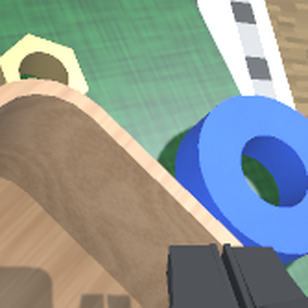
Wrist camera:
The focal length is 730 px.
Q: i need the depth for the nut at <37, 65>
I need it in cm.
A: 28.8 centimetres, roughly.
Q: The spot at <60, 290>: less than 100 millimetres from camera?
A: no
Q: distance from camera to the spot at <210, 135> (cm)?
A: About 29.9 centimetres from the camera.
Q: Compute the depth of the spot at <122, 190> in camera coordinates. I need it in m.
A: Looks like 0.233 metres.
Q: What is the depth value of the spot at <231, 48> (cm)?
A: Depth: 35.5 centimetres.
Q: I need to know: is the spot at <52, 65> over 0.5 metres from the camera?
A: no
